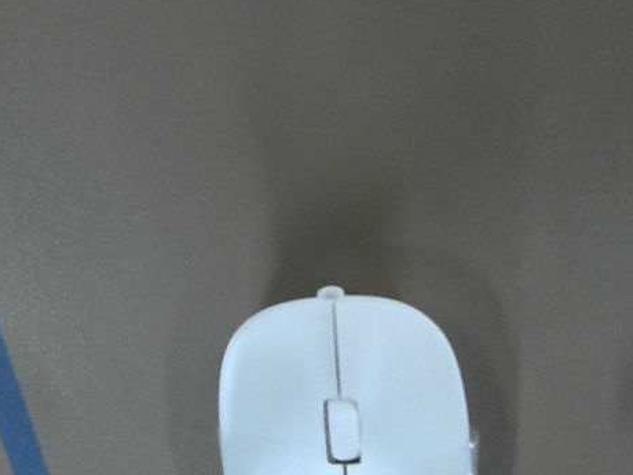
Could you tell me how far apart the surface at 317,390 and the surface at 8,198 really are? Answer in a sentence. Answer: A string stretched from the surface at 317,390 to the surface at 8,198 would measure 8.2 centimetres.
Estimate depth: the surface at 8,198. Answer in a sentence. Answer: The depth of the surface at 8,198 is 14.4 centimetres.
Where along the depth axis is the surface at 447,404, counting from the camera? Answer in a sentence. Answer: Measured from the camera, the surface at 447,404 is 14.2 centimetres away.
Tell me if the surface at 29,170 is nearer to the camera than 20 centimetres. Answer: yep
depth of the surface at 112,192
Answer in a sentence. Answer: The surface at 112,192 lies at roughly 14.3 centimetres from the camera.
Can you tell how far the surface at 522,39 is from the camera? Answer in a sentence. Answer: Looking through the camera, the surface at 522,39 is about 12.8 centimetres away.
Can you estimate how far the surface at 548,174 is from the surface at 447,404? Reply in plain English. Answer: Straight-line distance, the surface at 447,404 to the surface at 548,174: 5.5 centimetres.
